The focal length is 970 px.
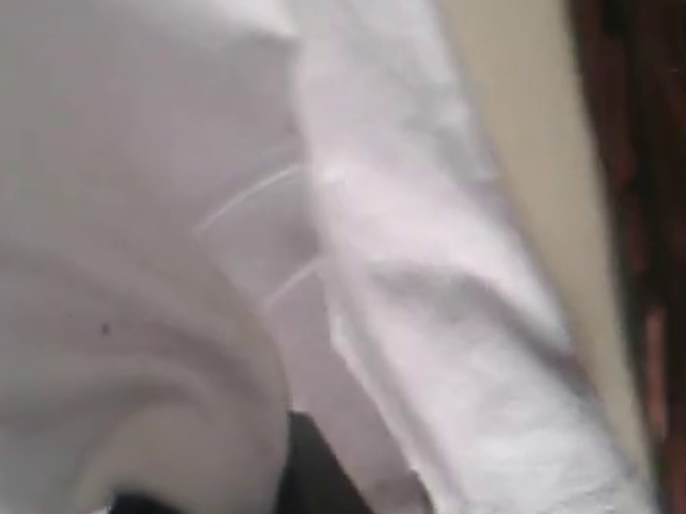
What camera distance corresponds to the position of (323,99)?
0.799ft

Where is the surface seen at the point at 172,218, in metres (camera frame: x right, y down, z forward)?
(-0.039, -0.009, 0.223)

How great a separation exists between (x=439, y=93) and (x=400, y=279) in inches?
2.01

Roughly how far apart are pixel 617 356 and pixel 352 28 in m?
0.13

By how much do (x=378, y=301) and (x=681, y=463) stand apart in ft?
0.36

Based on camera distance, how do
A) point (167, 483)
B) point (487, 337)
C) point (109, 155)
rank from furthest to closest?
point (487, 337)
point (109, 155)
point (167, 483)

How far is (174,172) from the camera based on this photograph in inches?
8.80

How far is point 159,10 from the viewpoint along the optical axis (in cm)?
22.1

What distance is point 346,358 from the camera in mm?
246

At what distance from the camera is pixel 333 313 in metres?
0.24

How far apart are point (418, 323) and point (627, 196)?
0.255ft

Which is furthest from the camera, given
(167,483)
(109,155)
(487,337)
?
(487,337)

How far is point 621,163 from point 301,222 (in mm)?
103

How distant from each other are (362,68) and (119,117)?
0.07 m

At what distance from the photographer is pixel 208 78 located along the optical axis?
0.23m

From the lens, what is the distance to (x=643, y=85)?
275mm

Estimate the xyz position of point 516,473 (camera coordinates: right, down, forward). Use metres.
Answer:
(0.046, 0.058, 0.275)

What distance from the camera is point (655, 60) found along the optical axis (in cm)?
26.9

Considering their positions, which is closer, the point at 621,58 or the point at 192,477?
the point at 192,477

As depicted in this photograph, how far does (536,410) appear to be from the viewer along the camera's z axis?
278 millimetres

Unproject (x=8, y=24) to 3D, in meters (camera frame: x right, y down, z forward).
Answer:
(-0.072, -0.050, 0.202)
